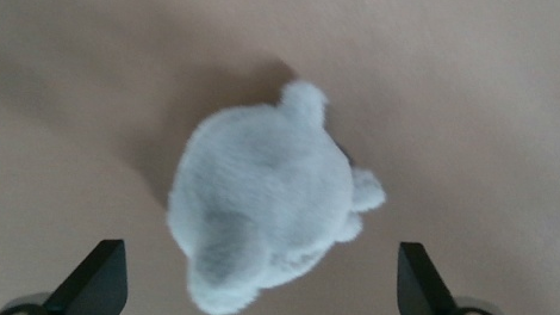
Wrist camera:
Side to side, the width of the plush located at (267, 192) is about 9 centimetres.
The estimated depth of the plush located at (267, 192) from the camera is 20 centimetres.
